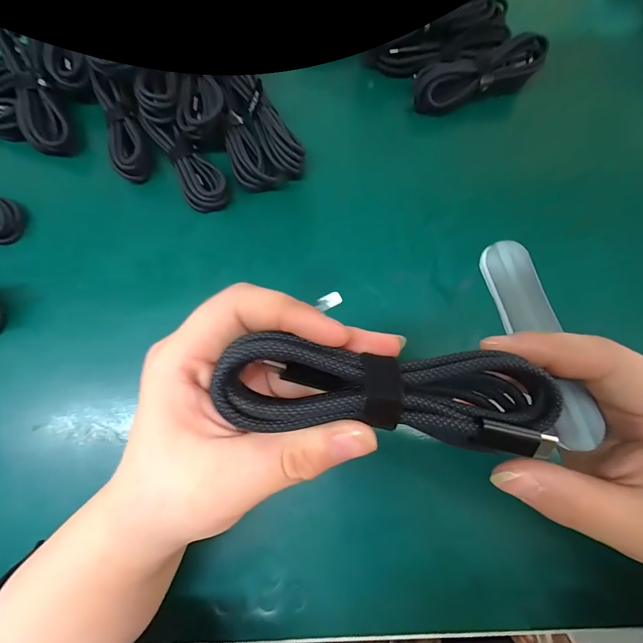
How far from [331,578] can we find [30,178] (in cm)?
40.3

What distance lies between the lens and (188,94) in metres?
0.263

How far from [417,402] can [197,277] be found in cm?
20.9

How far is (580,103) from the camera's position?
1.197ft

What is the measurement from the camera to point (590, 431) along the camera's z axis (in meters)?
0.122

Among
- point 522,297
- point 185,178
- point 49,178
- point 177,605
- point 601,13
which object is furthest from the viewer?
point 601,13

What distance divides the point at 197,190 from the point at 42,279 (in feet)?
0.469

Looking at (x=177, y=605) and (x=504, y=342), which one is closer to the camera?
(x=504, y=342)

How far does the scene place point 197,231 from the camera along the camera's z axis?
0.880 ft

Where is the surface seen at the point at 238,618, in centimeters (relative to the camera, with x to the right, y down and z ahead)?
(-5.2, 18.5, 20.4)

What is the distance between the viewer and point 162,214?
274 mm

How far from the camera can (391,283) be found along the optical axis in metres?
0.252

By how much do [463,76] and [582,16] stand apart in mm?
225

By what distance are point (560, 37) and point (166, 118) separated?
1.444 feet

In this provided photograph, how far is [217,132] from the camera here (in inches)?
10.41

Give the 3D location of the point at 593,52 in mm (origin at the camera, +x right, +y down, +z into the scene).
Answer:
(292, -289, 353)

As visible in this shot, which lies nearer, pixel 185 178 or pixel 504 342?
pixel 504 342

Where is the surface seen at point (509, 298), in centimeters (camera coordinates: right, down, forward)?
(7.8, -1.0, 13.5)

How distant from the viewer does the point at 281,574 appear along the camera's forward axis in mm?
210

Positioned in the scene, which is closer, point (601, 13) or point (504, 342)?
point (504, 342)

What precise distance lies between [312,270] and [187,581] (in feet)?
0.732

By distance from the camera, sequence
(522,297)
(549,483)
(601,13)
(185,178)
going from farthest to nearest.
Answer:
(601,13), (185,178), (522,297), (549,483)

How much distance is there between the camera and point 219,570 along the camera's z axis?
8.26 inches
